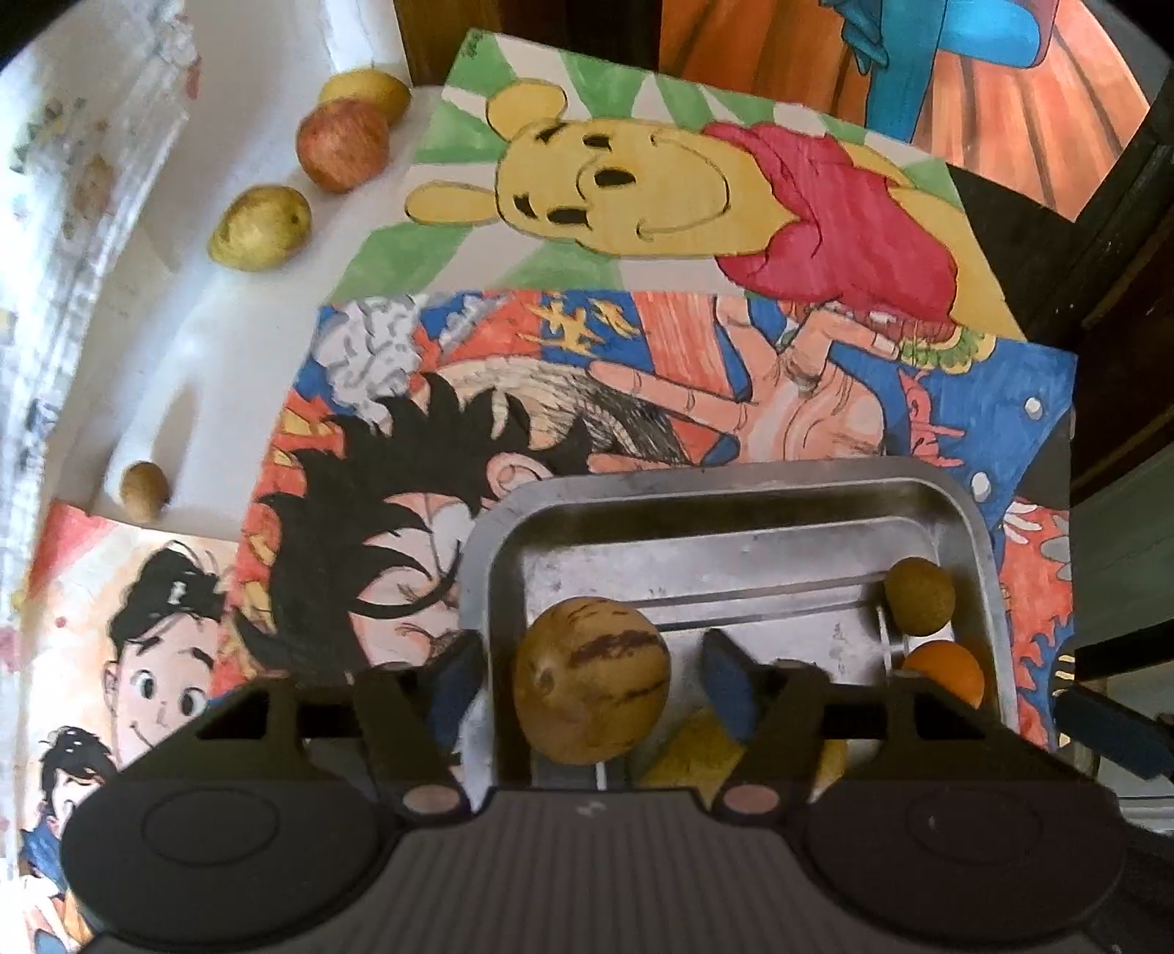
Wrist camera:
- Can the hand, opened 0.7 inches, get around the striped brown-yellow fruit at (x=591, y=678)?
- No
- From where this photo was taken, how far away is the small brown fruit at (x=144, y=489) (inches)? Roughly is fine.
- About 7 inches
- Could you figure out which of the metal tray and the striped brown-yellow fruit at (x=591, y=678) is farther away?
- The metal tray
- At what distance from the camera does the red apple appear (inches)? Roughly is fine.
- About 9 inches
